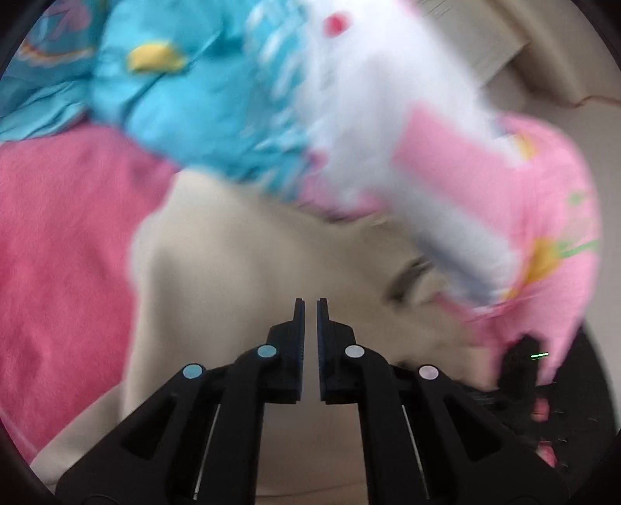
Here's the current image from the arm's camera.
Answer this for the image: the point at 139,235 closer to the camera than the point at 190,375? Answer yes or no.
no
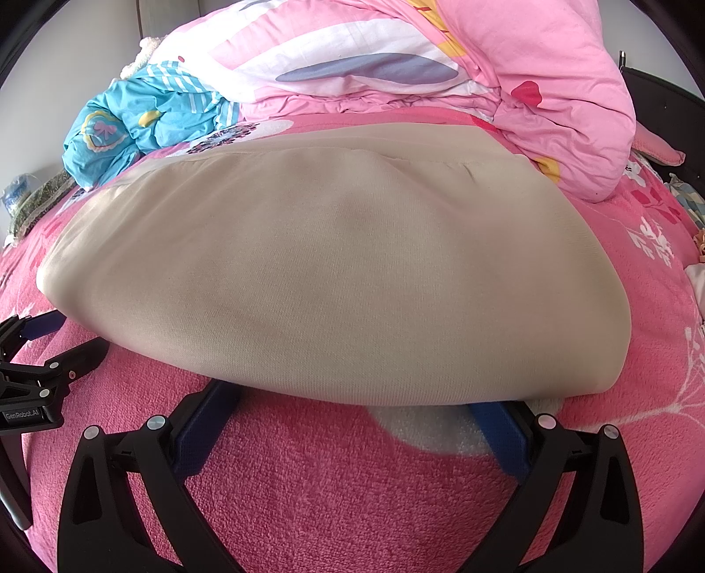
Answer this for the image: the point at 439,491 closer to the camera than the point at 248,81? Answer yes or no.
yes
